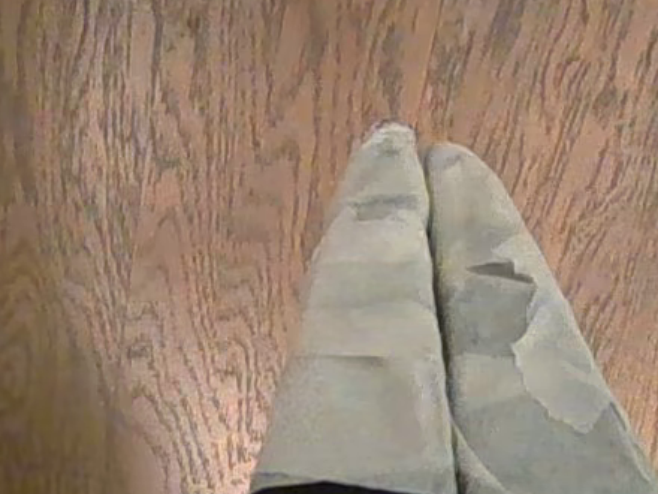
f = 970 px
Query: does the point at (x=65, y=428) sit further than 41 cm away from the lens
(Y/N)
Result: Y.
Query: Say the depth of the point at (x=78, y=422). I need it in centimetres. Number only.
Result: 55.0
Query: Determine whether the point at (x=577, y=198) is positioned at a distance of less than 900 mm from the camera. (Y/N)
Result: Y.
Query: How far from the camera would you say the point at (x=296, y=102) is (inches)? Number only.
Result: 19.5
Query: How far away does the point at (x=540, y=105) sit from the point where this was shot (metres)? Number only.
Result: 0.497
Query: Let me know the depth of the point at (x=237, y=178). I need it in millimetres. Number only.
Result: 507
